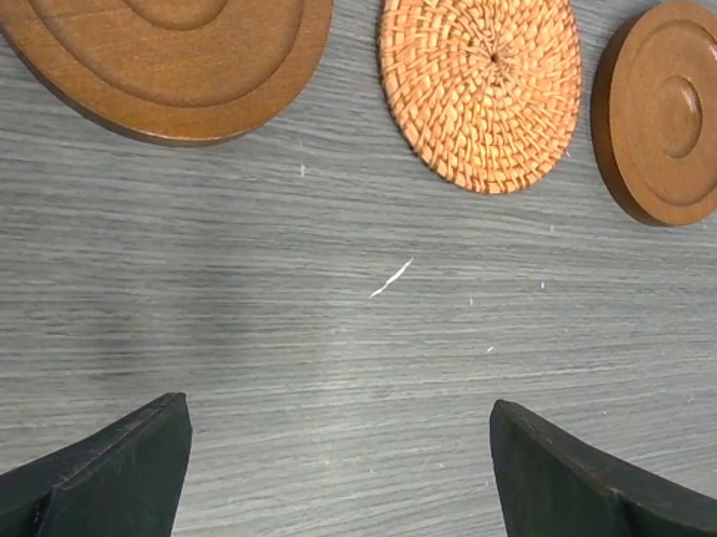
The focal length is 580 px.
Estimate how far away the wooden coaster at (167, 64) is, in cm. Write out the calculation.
Physical size ≈ 9.0 cm
Edges: (28, 65), (316, 65)
Apparent size = 316 − 28 = 288 px
Distance from the camera = focal length × physical size / apparent size = 580 × 9.0 / 288 = 18.1 cm
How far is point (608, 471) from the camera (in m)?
0.095
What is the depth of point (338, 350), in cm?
22.9
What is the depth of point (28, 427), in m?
0.183
